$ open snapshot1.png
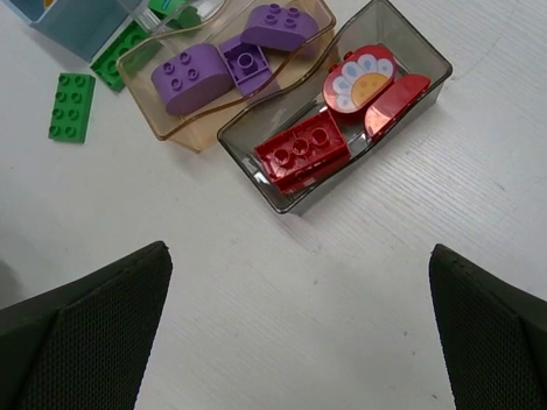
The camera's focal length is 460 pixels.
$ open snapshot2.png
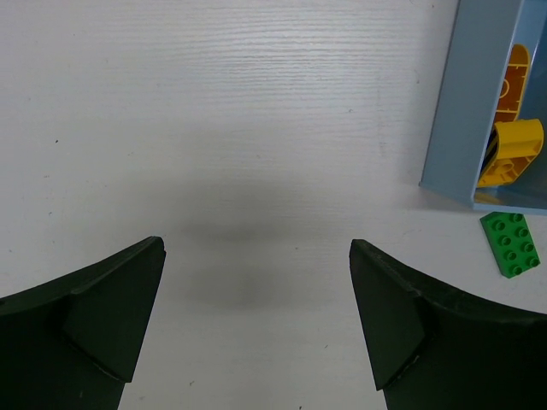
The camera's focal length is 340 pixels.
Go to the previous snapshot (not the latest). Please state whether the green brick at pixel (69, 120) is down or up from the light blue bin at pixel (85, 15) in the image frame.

down

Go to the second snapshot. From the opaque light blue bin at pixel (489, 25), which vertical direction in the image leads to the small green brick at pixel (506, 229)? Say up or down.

down

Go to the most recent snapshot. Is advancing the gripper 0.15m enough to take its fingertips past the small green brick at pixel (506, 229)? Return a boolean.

true

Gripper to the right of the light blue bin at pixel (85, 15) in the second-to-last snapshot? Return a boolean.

true

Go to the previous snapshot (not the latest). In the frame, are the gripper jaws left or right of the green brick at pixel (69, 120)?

right

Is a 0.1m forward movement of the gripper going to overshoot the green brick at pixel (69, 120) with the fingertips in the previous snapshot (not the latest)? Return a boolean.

false

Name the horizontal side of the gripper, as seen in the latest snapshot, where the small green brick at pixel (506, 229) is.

right

